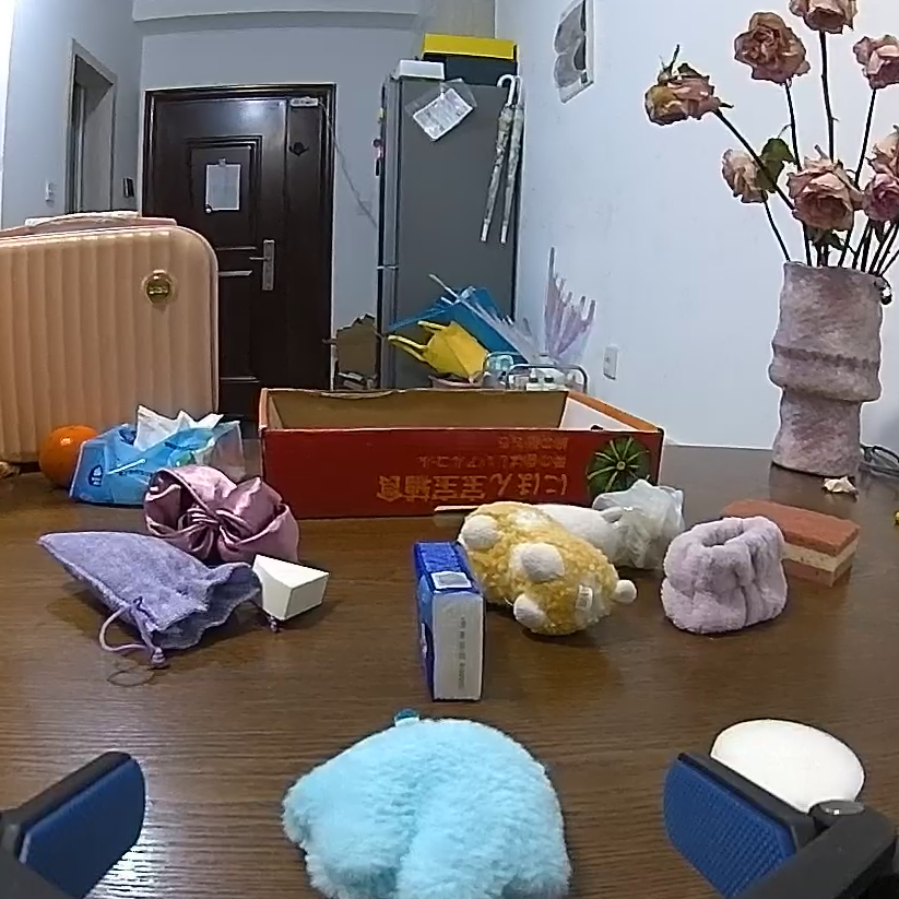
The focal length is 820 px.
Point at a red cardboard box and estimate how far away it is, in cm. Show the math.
Position in the image: (341, 453)
Opposite edges: (262, 453), (660, 453)
Span in the image = 660 − 262 = 398 px
Actual span ≈ 32.5 cm
Depth = focal length × actual span ÷ span in the image = 820 × 32.5 ÷ 398 = 67.0 cm
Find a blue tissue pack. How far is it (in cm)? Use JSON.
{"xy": [450, 601], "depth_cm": 35.8}
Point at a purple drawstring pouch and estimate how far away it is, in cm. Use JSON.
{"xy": [152, 586], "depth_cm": 42.7}
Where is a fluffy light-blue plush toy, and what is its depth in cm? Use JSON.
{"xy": [438, 823], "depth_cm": 24.1}
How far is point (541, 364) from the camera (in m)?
2.578
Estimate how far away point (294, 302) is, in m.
4.892
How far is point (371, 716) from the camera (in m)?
0.361
